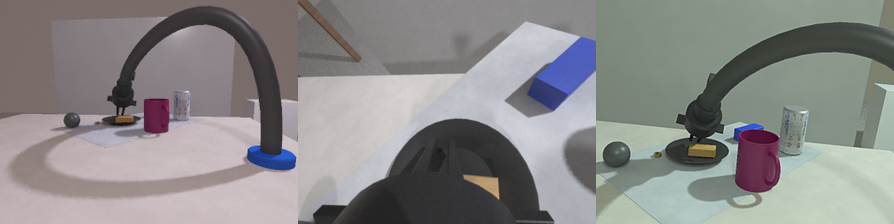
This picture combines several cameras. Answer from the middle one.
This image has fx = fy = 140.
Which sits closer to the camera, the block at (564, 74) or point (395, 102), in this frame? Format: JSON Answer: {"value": "block at (564, 74)"}
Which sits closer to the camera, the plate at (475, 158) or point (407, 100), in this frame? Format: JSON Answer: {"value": "plate at (475, 158)"}
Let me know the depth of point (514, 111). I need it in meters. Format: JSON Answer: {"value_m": 0.181}
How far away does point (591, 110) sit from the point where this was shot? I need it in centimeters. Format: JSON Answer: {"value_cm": 16.0}
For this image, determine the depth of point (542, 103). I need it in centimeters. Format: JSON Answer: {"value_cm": 17.6}
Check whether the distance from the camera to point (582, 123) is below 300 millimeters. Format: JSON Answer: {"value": true}
